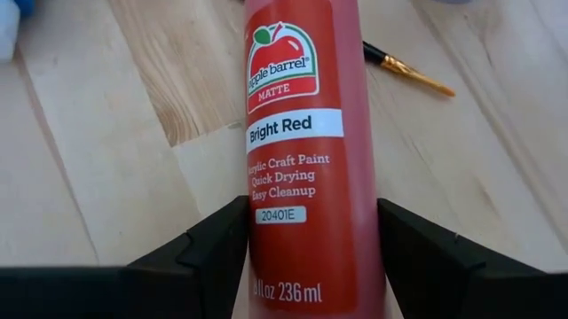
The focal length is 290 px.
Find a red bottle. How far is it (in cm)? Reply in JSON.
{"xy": [316, 267], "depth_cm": 8.1}
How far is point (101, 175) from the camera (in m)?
0.11
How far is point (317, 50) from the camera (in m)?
0.09
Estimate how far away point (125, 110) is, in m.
0.12
